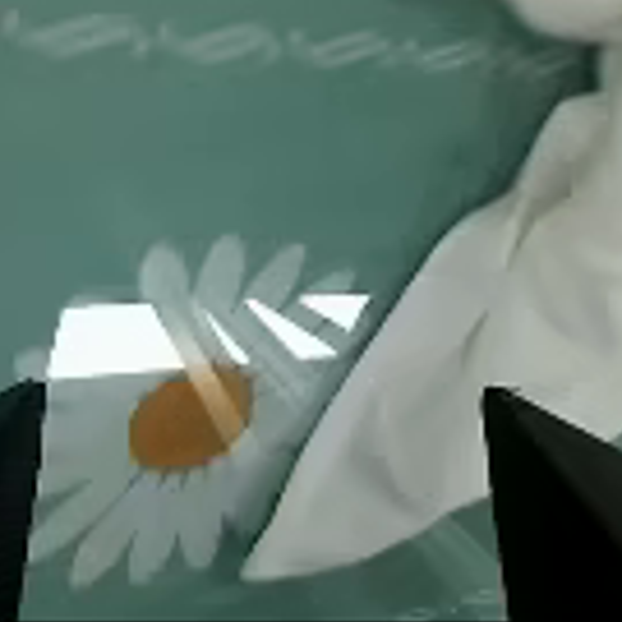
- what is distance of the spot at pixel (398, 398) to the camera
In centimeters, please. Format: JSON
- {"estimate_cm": 33.3}
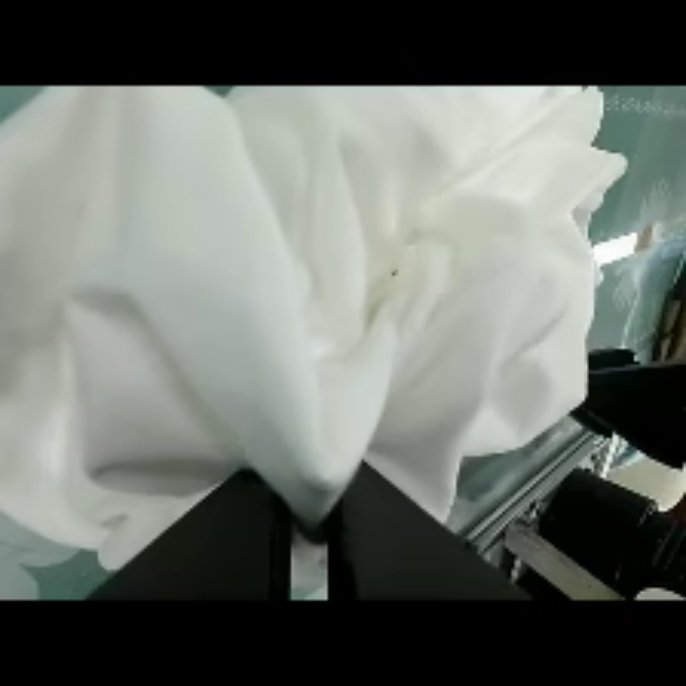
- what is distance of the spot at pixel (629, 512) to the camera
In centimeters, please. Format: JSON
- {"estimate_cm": 61.0}
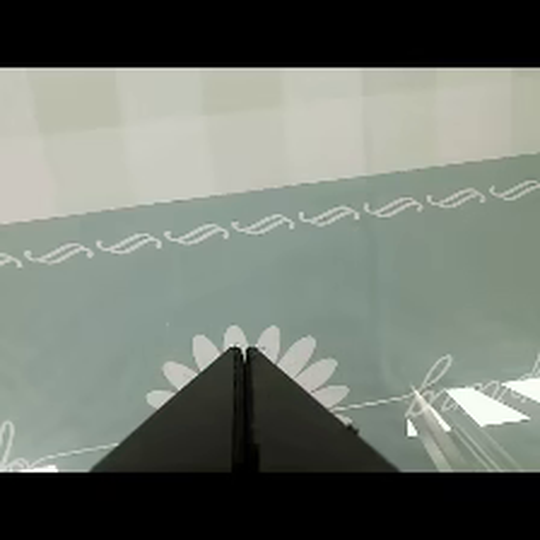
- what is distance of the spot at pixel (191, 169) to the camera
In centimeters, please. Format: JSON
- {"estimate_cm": 29.1}
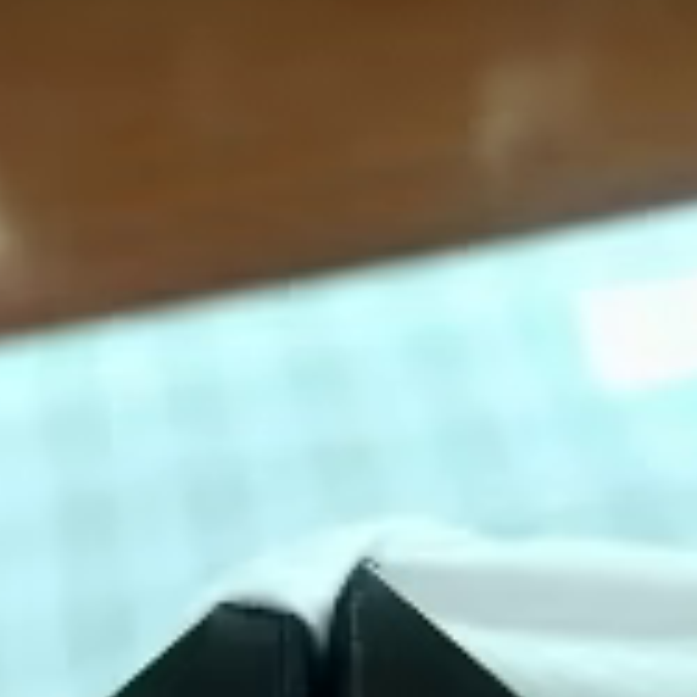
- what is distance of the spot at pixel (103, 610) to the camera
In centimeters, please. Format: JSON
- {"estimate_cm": 73.4}
